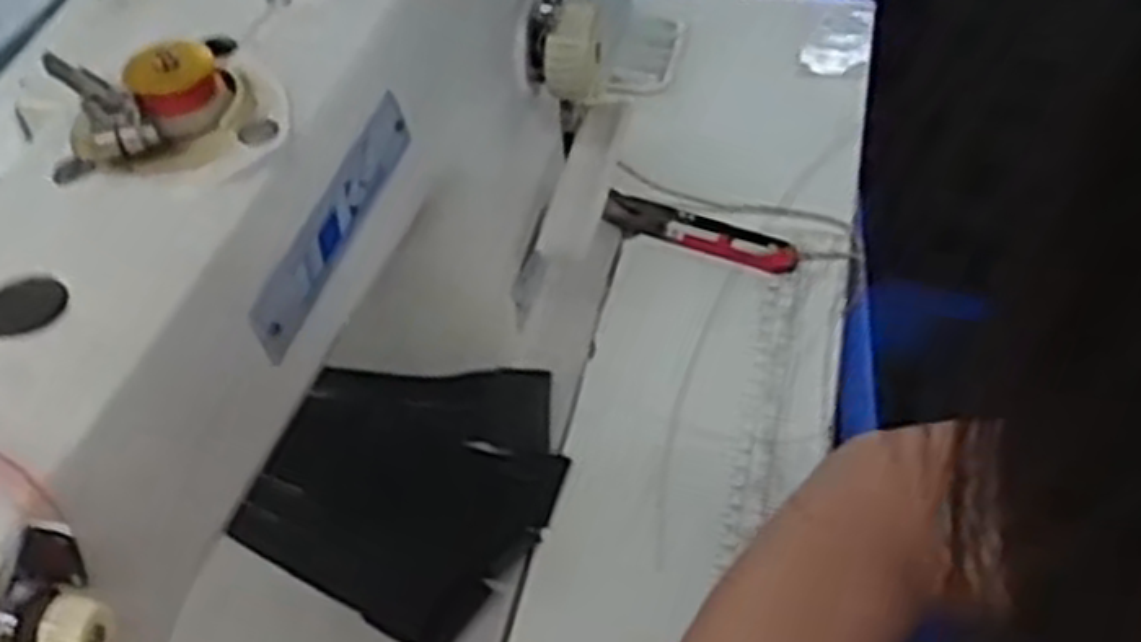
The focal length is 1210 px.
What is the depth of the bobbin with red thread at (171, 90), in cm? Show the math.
Endpoints: (150, 45), (207, 131)
Physical size: about 2.9 cm
Size in the image = sqrt((207 - 150)^2 + (131 - 45)^2) = 103 px
Depth = focal length * physical size / size in the image = 1210 * 2.9 / 103 = 34.1 cm
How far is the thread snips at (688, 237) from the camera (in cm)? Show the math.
Endpoints: (603, 208), (798, 265)
Physical size: about 10.2 cm
Size in the image = sqrt((798 - 603)^2 + (265 - 208)^2) = 203 px
Depth = focal length * physical size / size in the image = 1210 * 10.2 / 203 = 60.8 cm
